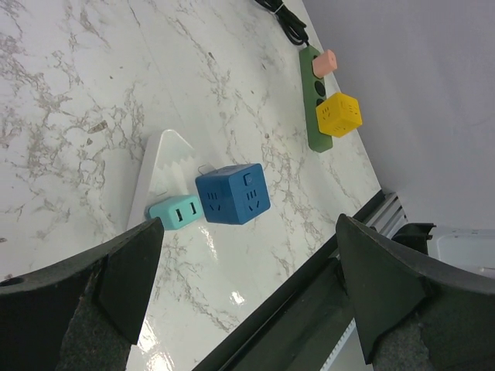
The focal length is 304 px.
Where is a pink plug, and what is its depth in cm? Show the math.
Pixel: (325, 62)
Endpoints: (313, 70), (335, 57)
Size in the image = √((335 − 313)² + (70 − 57)²) = 26 px
Real size ≈ 5.1 cm
Distance from the camera = focal length × real size ÷ size in the image = 304 × 5.1 ÷ 26 = 59.6 cm
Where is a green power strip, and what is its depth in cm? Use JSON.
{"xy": [311, 94], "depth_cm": 63.3}
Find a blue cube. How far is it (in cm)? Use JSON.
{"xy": [232, 193], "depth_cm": 33.1}
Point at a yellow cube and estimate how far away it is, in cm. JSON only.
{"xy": [340, 114], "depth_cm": 56.5}
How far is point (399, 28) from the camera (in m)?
0.72
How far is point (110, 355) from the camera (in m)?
0.10
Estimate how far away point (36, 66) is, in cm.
31.7
